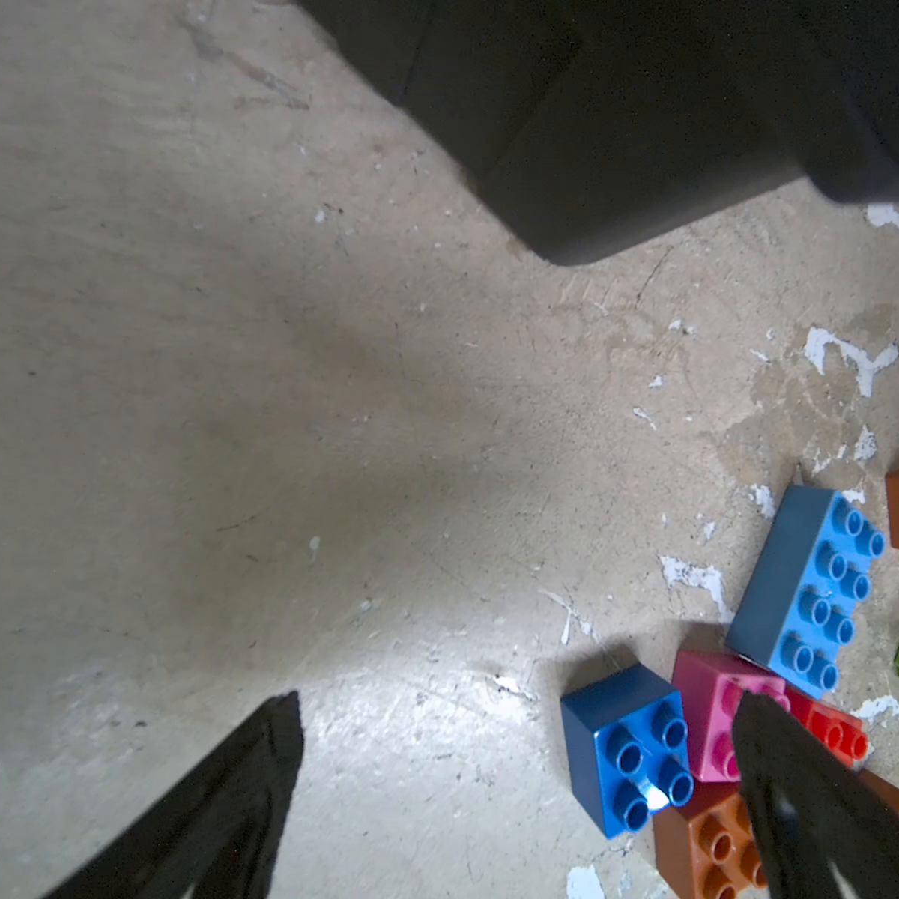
Distance between end-effector fingertips and the blue brick at (628, 745)? Spell it out. Answer: six centimetres
